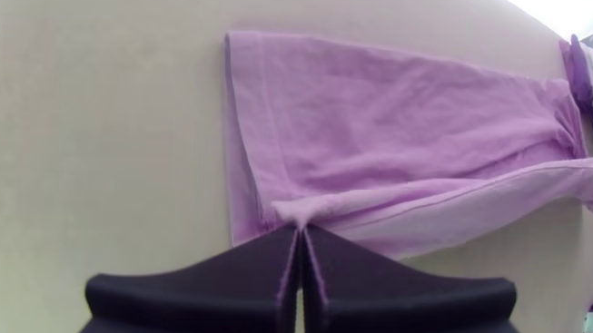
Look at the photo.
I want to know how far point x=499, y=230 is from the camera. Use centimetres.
About 28.9 centimetres.
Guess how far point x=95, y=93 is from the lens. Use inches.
It's about 6.9 inches away.
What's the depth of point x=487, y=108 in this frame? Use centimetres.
Depth: 30.5 centimetres.
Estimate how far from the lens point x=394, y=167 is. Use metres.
It's 0.232 metres away.
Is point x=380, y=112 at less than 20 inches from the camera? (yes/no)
yes
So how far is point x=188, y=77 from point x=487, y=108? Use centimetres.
Just about 31.0 centimetres.
